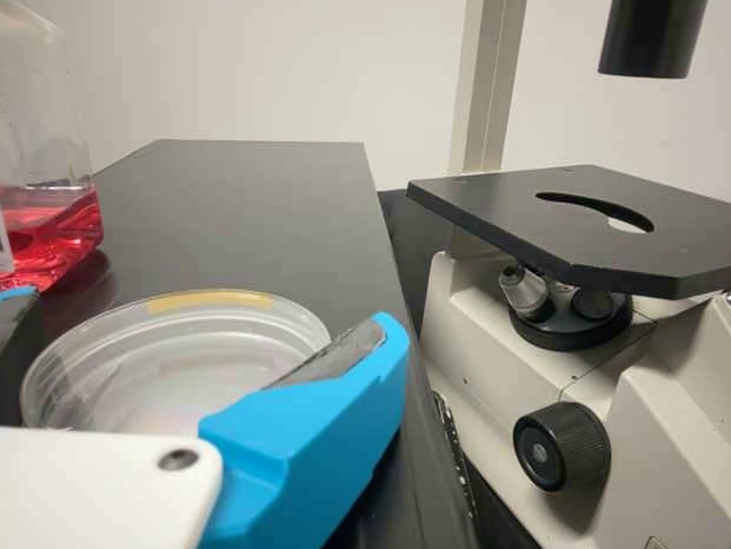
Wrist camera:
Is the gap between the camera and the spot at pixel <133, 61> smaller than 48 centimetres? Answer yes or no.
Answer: no
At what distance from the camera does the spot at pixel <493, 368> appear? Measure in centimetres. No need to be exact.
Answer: 36 centimetres
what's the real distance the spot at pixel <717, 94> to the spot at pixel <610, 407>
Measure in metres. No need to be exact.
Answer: 1.01 metres
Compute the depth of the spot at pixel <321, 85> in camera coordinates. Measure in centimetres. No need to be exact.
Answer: 97 centimetres
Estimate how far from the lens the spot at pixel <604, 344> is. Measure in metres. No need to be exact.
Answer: 0.32 metres
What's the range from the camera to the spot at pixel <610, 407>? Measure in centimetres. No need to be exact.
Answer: 27 centimetres
